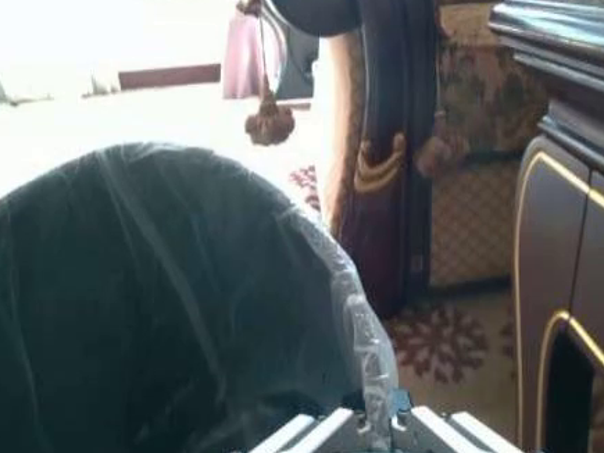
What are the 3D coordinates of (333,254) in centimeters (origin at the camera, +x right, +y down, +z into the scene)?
(1.6, 1.0, 21.5)

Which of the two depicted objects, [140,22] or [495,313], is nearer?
[495,313]

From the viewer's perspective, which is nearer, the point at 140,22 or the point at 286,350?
the point at 286,350

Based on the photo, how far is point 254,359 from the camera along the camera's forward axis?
0.257 meters

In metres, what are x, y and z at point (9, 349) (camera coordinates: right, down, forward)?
(-0.146, 0.046, 0.239)

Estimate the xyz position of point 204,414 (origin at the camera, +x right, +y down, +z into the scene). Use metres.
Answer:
(-0.057, 0.084, 0.272)

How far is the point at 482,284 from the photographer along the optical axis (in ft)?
3.195

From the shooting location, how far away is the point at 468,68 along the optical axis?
0.793 m

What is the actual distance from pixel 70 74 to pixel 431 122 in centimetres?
294.2

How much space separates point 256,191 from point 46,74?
338.1 centimetres

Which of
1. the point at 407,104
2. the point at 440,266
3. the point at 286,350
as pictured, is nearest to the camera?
the point at 286,350

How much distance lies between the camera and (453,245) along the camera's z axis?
3.048 ft

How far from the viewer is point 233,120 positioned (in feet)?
7.821

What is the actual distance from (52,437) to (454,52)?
0.753 m

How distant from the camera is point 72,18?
3.079 metres

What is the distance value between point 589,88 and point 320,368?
25.9cm

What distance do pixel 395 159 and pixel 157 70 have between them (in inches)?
106.89

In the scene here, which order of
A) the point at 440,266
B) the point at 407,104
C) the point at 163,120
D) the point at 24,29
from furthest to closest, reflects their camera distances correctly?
the point at 24,29
the point at 163,120
the point at 440,266
the point at 407,104

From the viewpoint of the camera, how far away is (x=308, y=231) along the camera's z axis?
22.2 centimetres

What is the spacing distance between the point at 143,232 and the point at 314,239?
96mm

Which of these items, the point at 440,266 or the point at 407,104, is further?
the point at 440,266

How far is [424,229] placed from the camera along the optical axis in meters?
0.912

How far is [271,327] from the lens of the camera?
24.7cm
